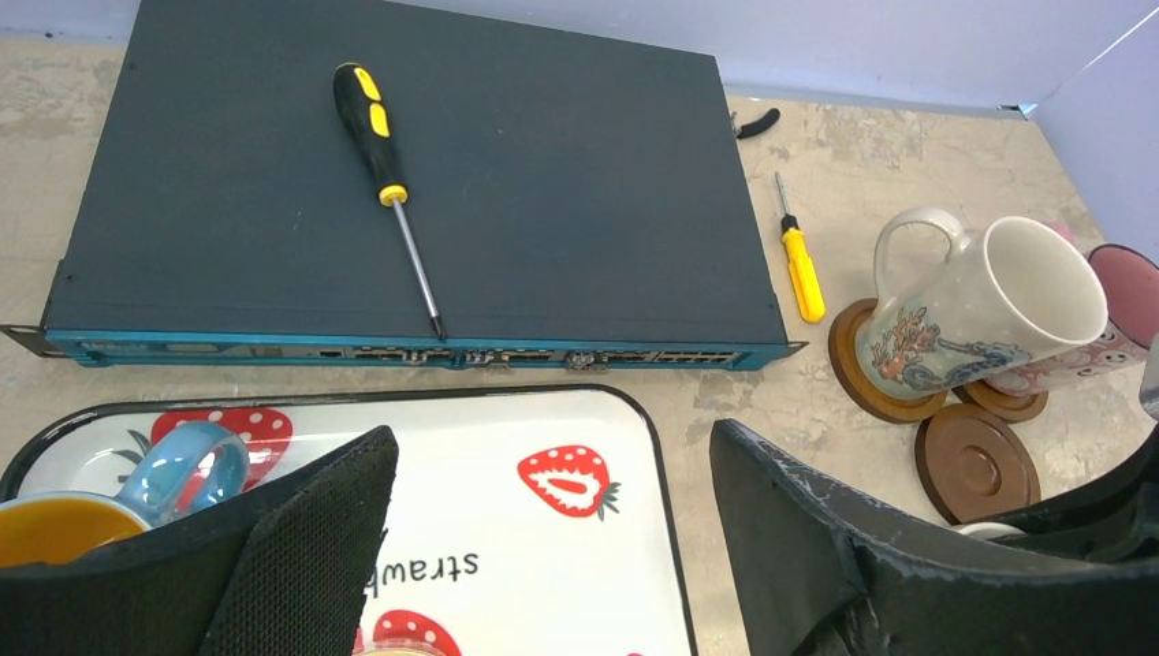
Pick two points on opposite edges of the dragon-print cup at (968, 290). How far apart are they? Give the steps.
True size ~ 11.2 cm
Opposite edges: (943, 211), (995, 371)
Apparent size = sqrt((995 - 943)**2 + (371 - 211)**2) = 168 px
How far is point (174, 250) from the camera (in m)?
0.330
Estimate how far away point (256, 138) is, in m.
0.372
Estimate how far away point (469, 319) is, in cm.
36.3
